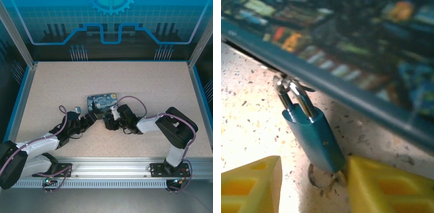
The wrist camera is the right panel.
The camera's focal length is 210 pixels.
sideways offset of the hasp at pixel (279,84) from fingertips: 1.2 centimeters to the left
